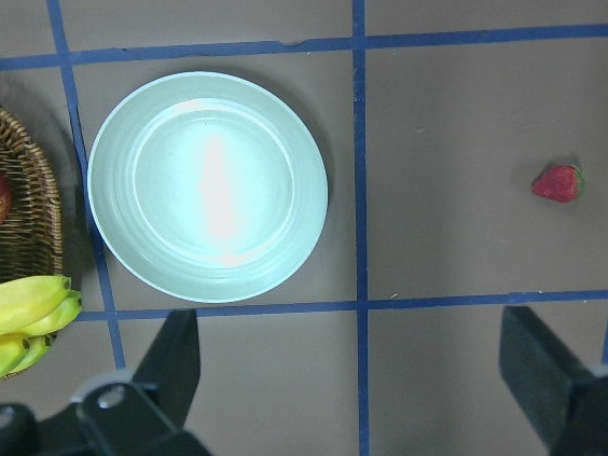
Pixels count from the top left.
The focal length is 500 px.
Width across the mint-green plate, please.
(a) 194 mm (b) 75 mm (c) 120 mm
(a) 194 mm
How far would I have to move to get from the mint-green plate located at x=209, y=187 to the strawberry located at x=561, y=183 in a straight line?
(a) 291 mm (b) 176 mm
(a) 291 mm
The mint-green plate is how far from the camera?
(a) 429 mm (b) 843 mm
(a) 429 mm
